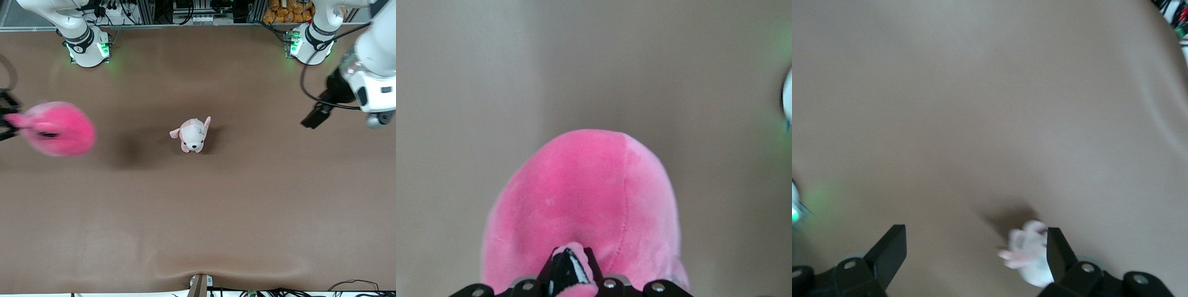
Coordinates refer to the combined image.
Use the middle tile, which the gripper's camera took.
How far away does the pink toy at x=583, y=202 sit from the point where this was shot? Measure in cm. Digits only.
17.0
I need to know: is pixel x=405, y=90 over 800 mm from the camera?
nope
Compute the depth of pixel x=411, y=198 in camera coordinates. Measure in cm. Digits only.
52.8
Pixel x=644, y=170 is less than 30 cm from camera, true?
yep
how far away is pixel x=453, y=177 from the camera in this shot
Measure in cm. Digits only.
53.1
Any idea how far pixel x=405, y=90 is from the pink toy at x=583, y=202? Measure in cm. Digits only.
45.2
